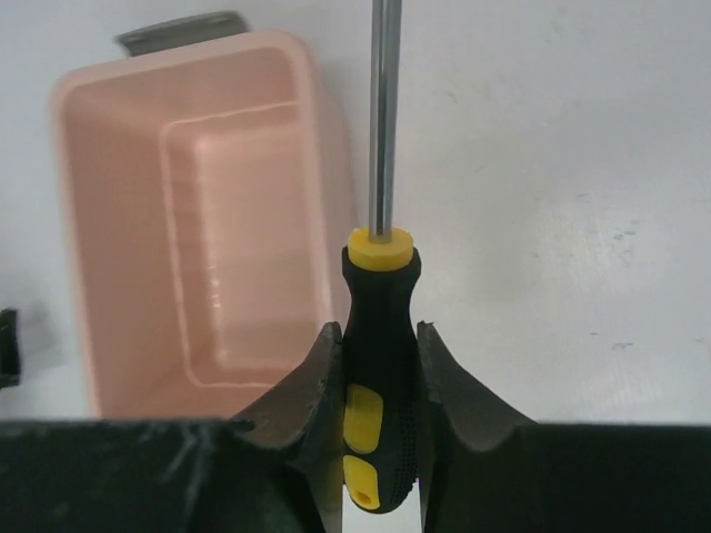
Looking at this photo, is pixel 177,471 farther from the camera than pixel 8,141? no
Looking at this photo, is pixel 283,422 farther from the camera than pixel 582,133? no
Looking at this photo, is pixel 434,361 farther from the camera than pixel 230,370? no
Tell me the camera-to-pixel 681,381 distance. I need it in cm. 38.3 cm
